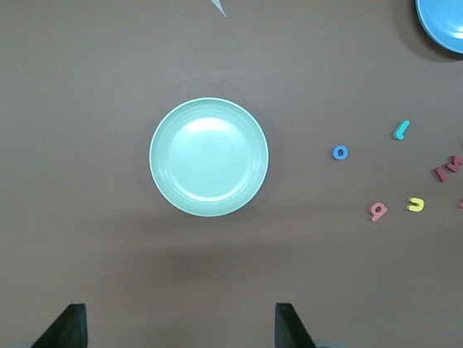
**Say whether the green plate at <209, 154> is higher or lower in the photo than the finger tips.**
higher

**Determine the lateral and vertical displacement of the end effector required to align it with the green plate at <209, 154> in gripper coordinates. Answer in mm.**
23 to the right and 87 up

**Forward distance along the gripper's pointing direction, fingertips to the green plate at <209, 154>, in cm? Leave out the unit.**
39.7

